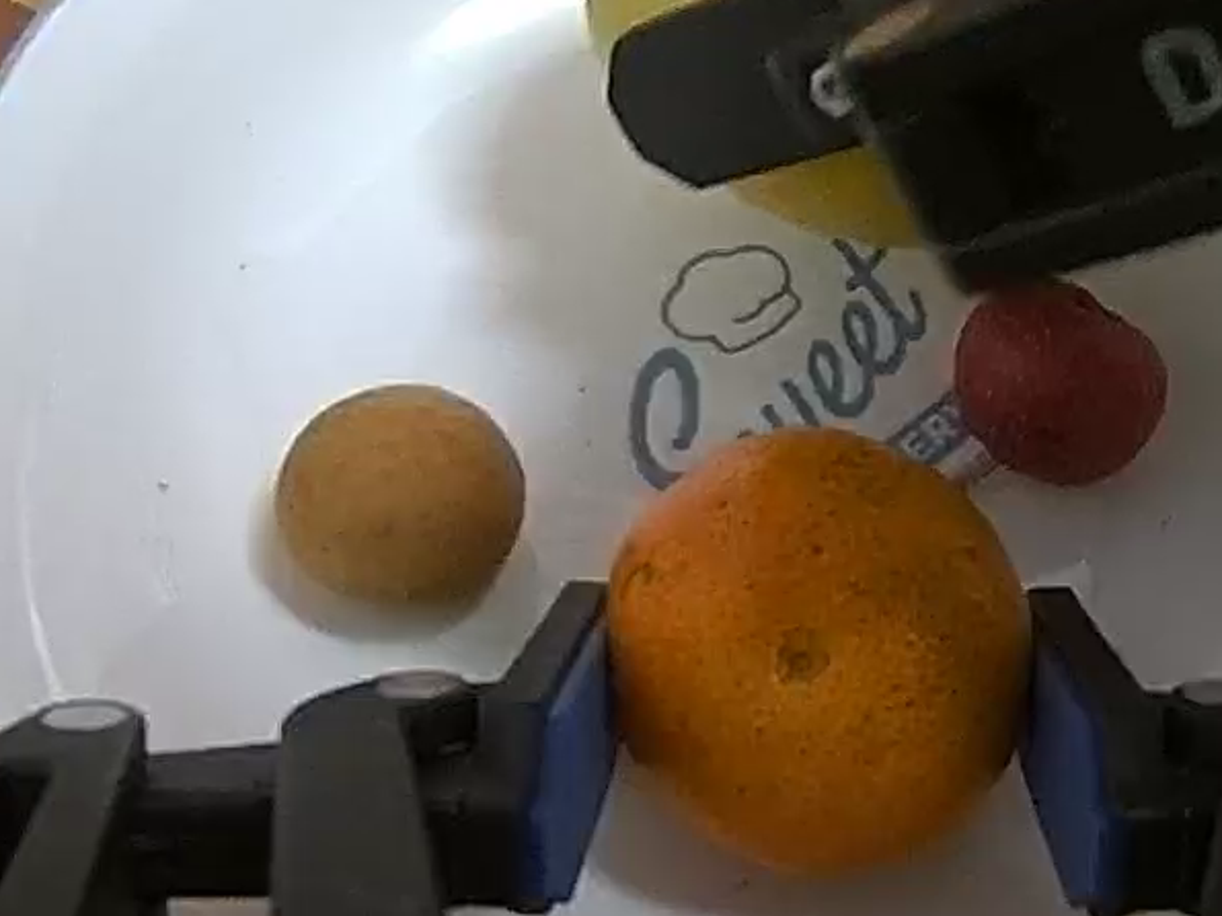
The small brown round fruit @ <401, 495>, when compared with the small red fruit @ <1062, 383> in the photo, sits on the left.
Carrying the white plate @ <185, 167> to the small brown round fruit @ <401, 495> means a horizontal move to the right in the frame.
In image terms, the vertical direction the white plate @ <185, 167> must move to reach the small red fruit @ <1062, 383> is down.
